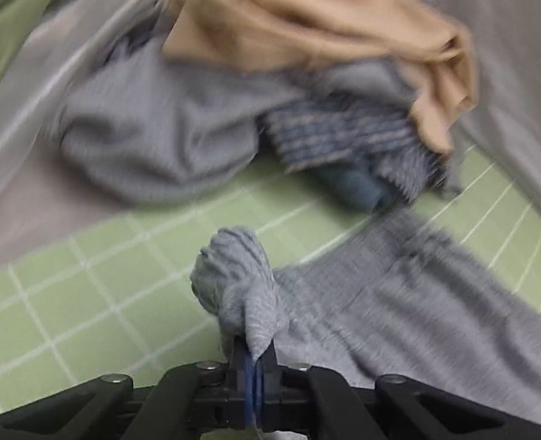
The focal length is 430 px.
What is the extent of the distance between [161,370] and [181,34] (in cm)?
26.2

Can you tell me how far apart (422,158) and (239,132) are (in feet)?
0.58

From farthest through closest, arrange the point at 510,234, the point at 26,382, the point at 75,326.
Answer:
the point at 510,234, the point at 75,326, the point at 26,382

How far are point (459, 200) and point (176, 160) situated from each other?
321mm

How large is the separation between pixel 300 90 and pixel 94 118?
0.546ft

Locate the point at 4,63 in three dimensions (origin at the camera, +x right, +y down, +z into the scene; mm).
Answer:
(-231, -141, 310)

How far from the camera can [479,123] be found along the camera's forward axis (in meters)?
0.57

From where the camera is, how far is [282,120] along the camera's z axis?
337 mm

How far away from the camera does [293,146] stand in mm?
333

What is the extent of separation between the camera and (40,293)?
24.0 cm

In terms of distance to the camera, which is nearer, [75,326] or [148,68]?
[75,326]

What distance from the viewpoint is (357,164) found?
0.35m

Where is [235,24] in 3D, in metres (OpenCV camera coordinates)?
(-0.025, -0.146, 0.299)

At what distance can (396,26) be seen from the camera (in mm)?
400

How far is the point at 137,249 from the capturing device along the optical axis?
286 mm

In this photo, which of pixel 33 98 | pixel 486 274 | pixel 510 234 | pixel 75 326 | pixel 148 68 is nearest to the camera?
pixel 75 326

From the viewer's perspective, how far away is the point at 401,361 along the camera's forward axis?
10.82 inches

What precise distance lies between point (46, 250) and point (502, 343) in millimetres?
349

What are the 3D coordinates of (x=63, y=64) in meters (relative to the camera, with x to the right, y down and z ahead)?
(-0.152, -0.118, 0.282)

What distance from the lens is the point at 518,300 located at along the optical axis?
0.36m

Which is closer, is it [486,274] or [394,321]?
[394,321]

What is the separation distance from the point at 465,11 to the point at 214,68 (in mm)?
428

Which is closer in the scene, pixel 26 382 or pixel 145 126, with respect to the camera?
pixel 26 382
